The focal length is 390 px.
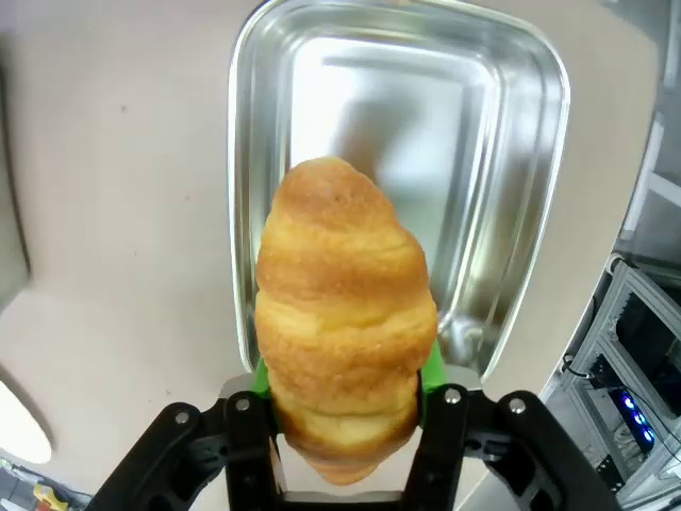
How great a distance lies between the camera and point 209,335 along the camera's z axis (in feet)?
0.744

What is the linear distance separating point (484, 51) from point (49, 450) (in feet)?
1.752

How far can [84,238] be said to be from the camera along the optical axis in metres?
0.199

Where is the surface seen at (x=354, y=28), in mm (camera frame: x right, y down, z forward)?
(9, -107, 151)

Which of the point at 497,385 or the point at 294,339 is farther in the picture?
the point at 497,385

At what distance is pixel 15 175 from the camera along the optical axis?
0.607ft

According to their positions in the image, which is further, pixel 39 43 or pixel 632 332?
pixel 632 332

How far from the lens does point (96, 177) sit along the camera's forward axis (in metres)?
0.183

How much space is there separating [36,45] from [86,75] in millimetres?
47

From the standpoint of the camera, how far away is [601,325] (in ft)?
3.755

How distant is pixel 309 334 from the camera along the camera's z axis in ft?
0.332

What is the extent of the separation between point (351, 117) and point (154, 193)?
110mm

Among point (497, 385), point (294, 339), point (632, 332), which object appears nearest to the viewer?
point (294, 339)

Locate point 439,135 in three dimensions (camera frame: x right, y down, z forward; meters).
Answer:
(0.051, -0.064, 0.177)

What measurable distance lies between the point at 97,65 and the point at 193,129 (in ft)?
0.219

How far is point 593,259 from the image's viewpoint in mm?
210

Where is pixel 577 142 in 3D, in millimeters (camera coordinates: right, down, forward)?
(136, -70, 180)

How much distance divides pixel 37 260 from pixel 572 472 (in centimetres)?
29.9

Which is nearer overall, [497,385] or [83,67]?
[83,67]

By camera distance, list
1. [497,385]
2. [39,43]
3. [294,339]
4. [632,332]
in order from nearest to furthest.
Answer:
[294,339] < [39,43] < [497,385] < [632,332]

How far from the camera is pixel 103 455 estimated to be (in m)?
0.301

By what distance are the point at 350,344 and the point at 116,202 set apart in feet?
0.536

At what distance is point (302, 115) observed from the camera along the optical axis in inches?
6.86
